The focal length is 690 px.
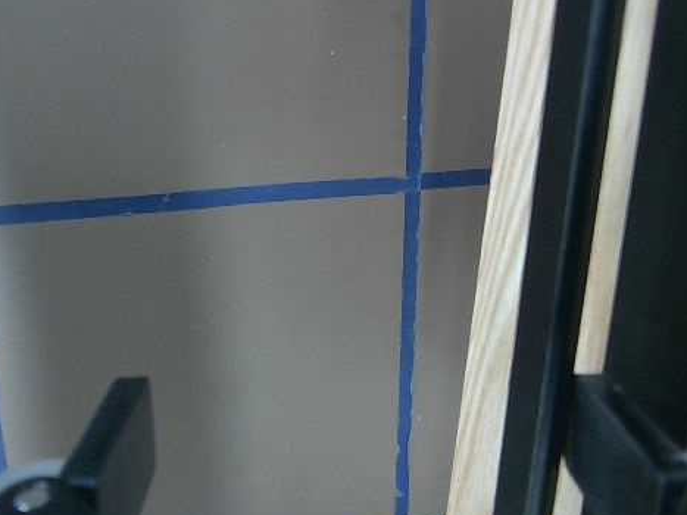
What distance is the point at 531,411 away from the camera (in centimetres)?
13.9

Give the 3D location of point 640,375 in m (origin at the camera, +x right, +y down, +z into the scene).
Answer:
(0.060, 0.024, 0.144)

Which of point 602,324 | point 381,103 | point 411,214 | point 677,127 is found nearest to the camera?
point 677,127

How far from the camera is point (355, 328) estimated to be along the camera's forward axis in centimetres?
41.5

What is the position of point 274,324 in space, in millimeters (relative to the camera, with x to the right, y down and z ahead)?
(-40, 38, 397)

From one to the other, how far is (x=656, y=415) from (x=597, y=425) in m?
0.018

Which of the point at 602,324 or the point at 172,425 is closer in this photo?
the point at 602,324

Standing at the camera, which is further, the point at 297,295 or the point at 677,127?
the point at 297,295

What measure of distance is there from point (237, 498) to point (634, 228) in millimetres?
347

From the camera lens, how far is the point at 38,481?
10.2 centimetres

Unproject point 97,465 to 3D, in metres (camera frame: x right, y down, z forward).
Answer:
(-0.039, 0.033, 0.109)

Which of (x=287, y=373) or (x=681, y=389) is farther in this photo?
(x=287, y=373)

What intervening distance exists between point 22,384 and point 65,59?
17.2 centimetres

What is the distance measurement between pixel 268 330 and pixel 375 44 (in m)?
0.170

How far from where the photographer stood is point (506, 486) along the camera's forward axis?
0.148 metres

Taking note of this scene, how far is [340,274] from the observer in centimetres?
40.1

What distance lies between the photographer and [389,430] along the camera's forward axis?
1.462 feet

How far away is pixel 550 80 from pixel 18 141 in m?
0.278

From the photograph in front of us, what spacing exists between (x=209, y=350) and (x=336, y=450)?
11.0cm

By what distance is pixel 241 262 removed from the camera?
37.9 centimetres

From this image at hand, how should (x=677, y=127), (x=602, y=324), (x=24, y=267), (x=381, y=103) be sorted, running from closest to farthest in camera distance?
(x=677, y=127) < (x=602, y=324) < (x=24, y=267) < (x=381, y=103)

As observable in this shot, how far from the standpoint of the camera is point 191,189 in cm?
35.8

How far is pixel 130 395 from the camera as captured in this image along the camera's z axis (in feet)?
0.434
